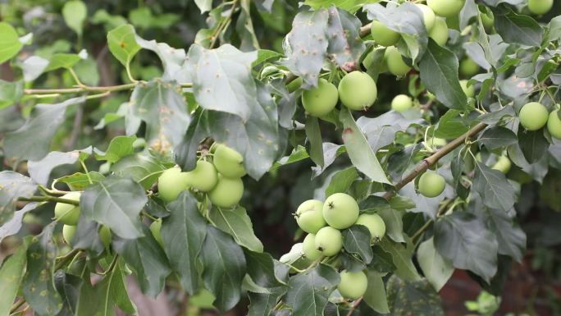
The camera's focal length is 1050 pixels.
**Question:** What is the true length of the green leaf at (184,239), not its size in pixels, in cm?
**Answer:** ~6.9 centimeters

**Question:** To grasp the unripe apple at (358,90), what opening width is needed, in cm?
**Answer:** ~2.9 centimeters

**Question:** How wide is the apple cluster at (332,236) from the gripper's point of view, in cm?
**Answer:** ~7.9 centimeters

**Question:** At what distance from the camera does the apple cluster at (332,236) appear, in cm?
**Answer:** ~81.1 centimeters

**Question:** What would you say the width of the tree leaf at (467,244) is, in cm?
**Answer:** ~4.6 centimeters

